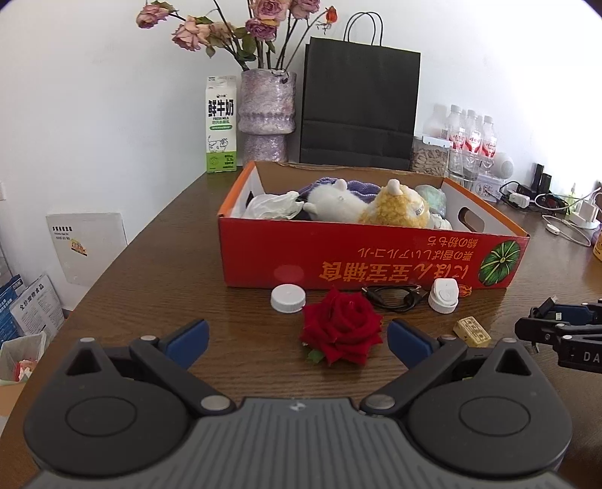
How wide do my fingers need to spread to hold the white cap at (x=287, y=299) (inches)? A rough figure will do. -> About 1 in.
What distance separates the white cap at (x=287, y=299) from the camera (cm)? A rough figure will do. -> About 24 cm.
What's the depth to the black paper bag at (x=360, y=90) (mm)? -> About 539 mm.
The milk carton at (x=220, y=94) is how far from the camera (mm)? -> About 551 mm.
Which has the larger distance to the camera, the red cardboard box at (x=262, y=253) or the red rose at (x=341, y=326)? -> The red cardboard box.
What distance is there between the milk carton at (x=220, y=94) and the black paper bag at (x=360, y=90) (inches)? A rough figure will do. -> About 12 in.
